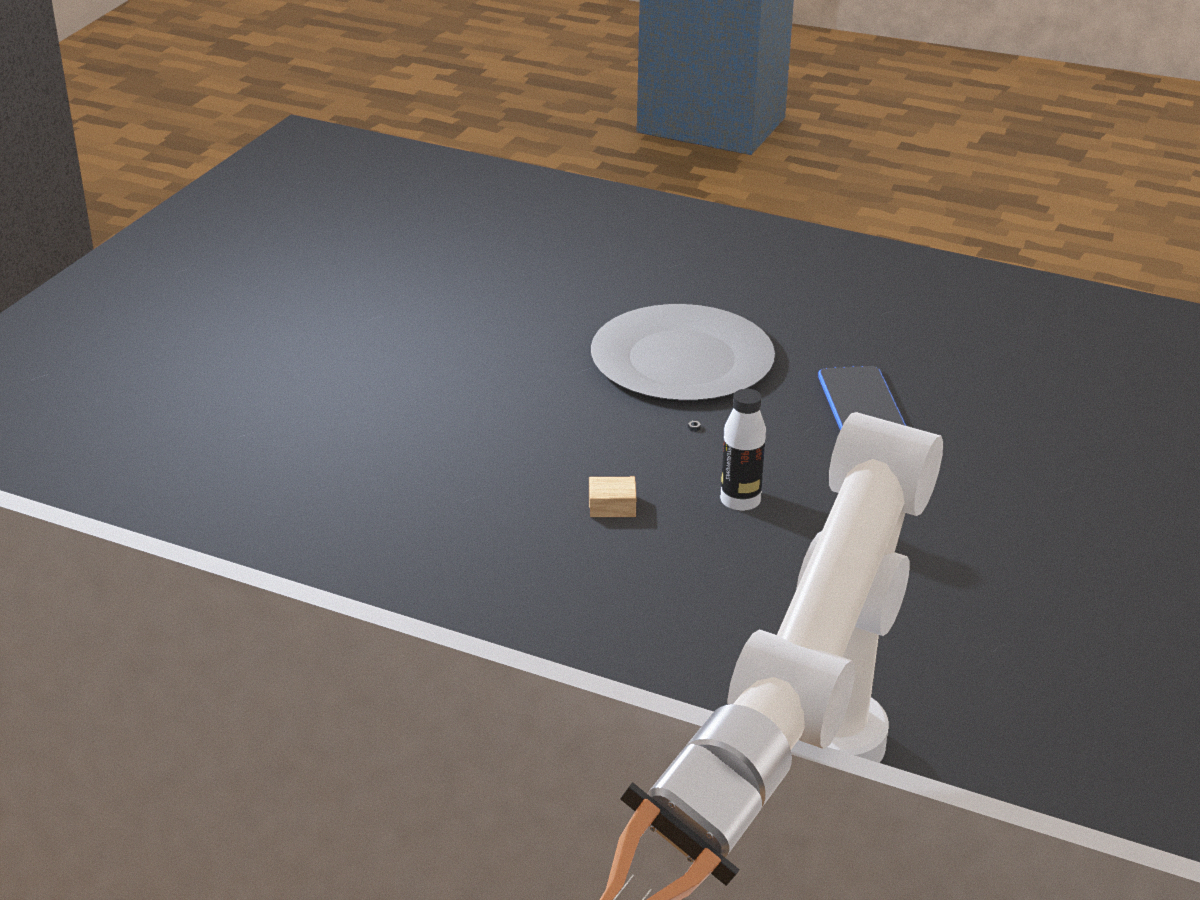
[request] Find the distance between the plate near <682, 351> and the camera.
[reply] Close to 2.25m.
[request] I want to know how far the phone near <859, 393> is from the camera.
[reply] 2.17m, roughly.
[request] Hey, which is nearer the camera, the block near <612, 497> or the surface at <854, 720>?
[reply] That would be the surface at <854, 720>.
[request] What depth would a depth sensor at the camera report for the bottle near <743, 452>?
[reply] That's 1.94m.
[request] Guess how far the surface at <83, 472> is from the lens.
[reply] Approximately 2.03m.
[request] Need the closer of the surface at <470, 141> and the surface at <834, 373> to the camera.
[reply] The surface at <834, 373> is closer to the camera.
